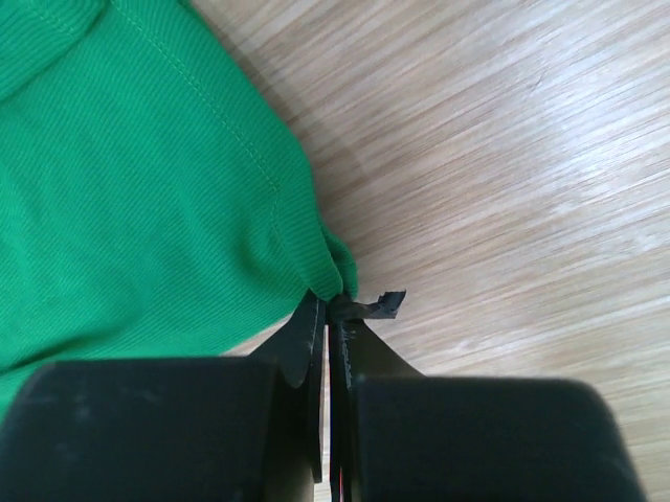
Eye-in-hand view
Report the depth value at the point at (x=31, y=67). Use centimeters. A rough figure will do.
About 14 cm.
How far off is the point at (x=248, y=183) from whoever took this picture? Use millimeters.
About 139 mm.
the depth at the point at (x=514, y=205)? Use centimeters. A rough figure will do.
About 13 cm.
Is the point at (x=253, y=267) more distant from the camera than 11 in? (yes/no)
No.
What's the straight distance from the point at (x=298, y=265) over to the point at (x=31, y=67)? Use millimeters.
About 112 mm.
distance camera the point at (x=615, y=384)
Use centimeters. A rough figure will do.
About 15 cm.
